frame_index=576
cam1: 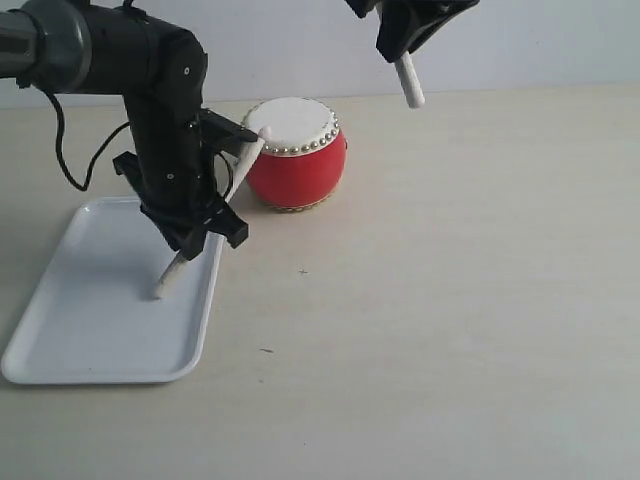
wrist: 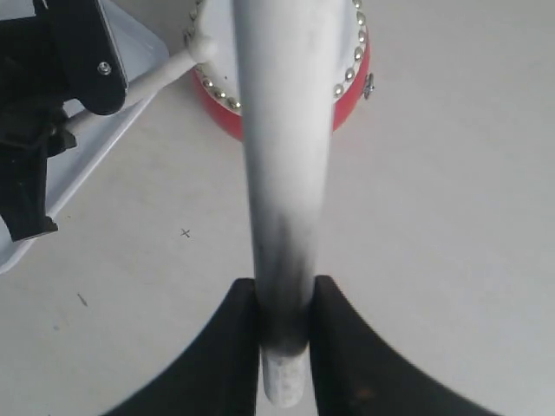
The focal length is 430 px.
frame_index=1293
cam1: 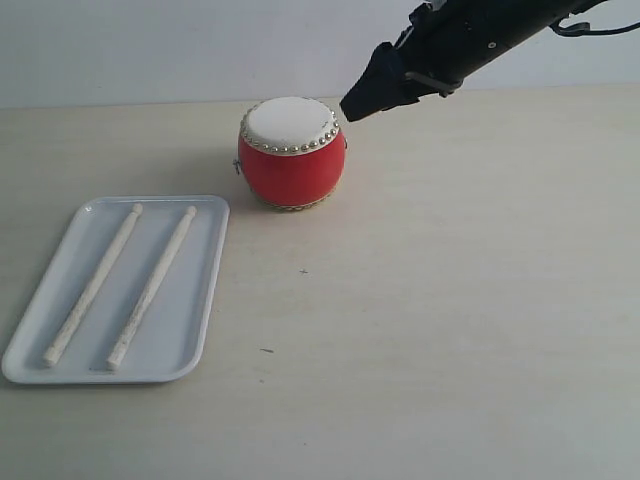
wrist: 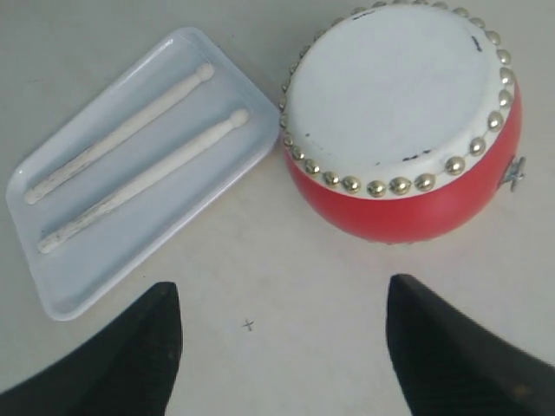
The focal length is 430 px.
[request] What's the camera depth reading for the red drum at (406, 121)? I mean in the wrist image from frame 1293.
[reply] About 8.3 inches
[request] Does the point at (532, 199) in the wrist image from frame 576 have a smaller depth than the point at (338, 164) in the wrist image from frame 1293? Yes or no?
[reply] No
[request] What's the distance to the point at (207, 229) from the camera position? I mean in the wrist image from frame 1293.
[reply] About 13.8 inches
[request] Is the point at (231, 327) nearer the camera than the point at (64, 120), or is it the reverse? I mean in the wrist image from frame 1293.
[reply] The point at (231, 327)
